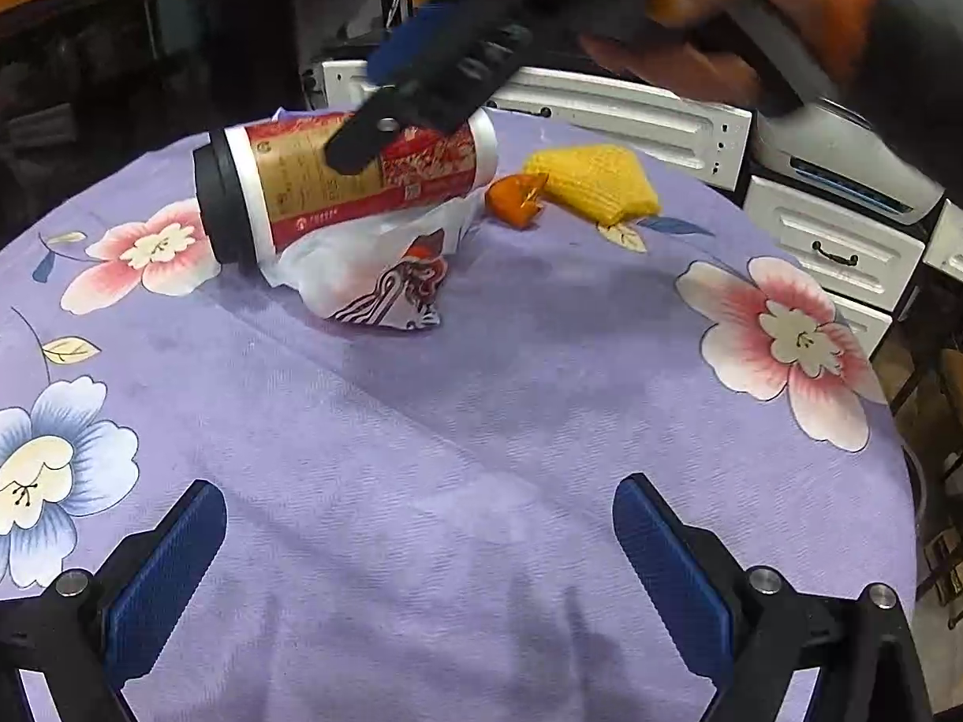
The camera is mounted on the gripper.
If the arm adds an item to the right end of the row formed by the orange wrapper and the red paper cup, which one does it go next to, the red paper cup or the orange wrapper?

the orange wrapper

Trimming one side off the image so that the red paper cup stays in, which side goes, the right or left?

right

